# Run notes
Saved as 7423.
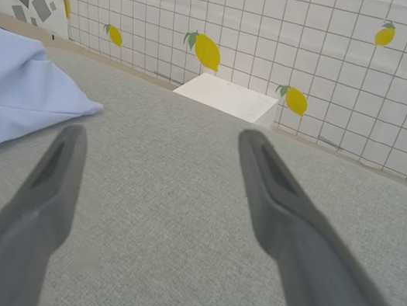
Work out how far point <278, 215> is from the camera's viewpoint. 85 mm
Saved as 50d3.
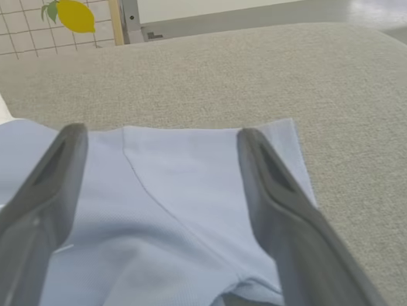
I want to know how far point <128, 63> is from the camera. 377 mm
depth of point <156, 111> 311 mm
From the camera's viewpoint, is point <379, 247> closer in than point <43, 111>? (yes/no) Yes
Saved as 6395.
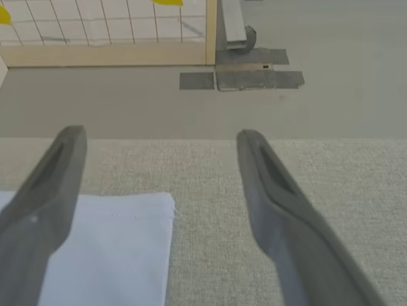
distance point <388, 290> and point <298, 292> 168 mm
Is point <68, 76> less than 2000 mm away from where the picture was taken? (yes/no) Yes
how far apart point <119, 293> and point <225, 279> 58 mm
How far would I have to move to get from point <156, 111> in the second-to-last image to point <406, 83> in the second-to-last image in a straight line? 219 mm
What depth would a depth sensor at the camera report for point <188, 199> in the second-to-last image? 233 mm
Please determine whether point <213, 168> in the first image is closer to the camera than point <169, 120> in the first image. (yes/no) Yes
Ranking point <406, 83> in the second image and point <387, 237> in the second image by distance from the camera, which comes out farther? Point <406, 83> in the second image
